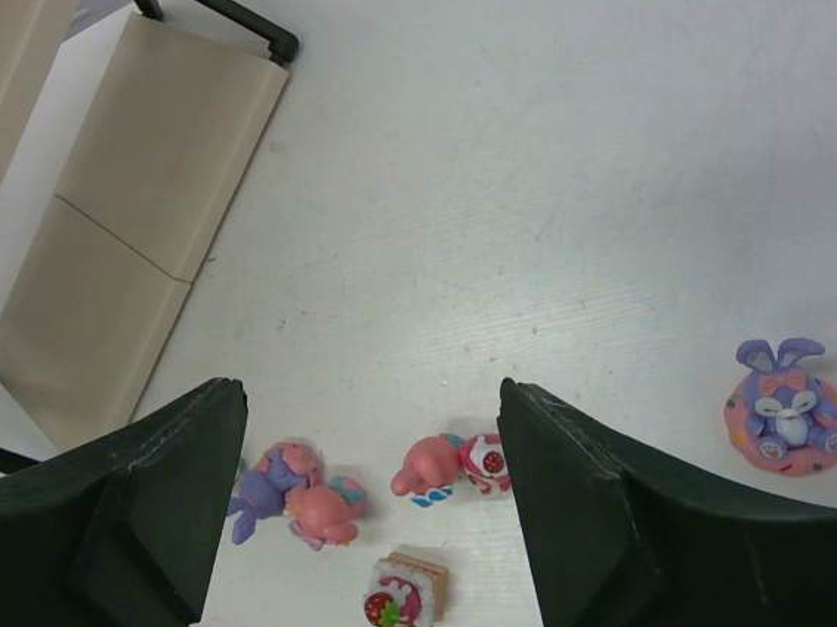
Input: How far is it, along the gripper's heading, from the fingertips to the purple bunny at (784, 400)? Measure in cm.
Output: 7.3 cm
Input: Find the left/right offset of the purple bunny at (784, 400) relative to the tips of the gripper. Measure in cm.
Output: right: 22.5 cm
